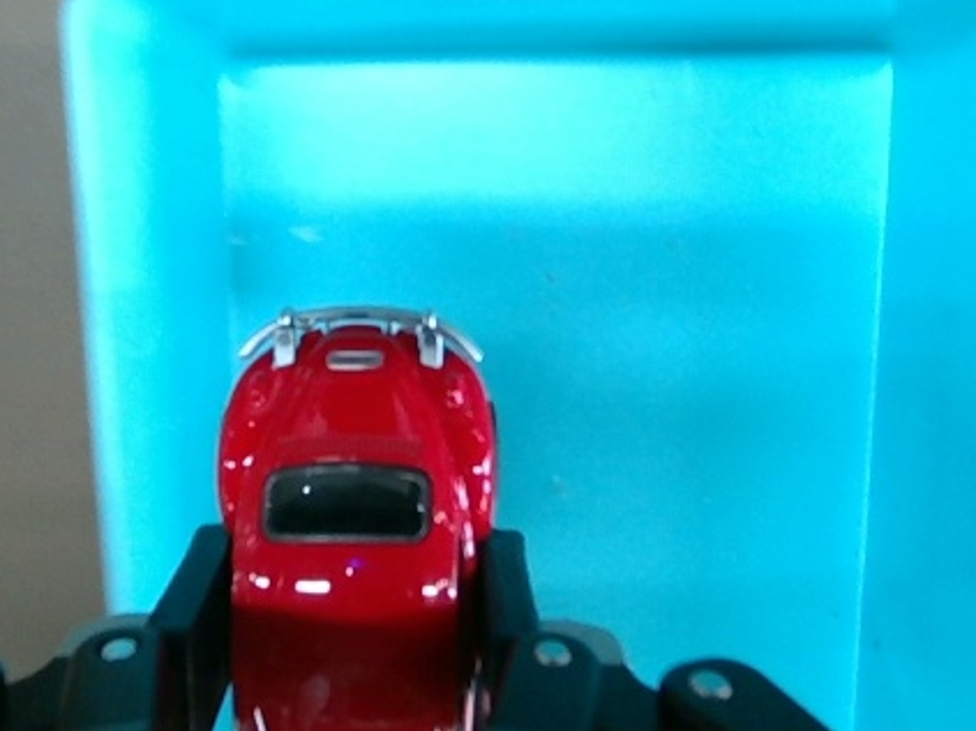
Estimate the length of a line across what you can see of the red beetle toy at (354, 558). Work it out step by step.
Real size ~ 3.6 cm
Edges: (234, 558), (476, 558)
Size in the image = 476 - 234 = 242 px
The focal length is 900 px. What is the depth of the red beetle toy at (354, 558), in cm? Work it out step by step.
Distance from the camera = focal length * real size / size in the image = 900 * 3.6 / 242 = 13.4 cm
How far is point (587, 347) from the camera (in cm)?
30.2
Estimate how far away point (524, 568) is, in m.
0.141
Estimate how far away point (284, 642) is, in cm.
12.7
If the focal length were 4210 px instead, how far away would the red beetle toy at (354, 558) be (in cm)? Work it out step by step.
Distance from the camera = focal length * real size / size in the image = 4210 * 3.6 / 242 = 62.6 cm
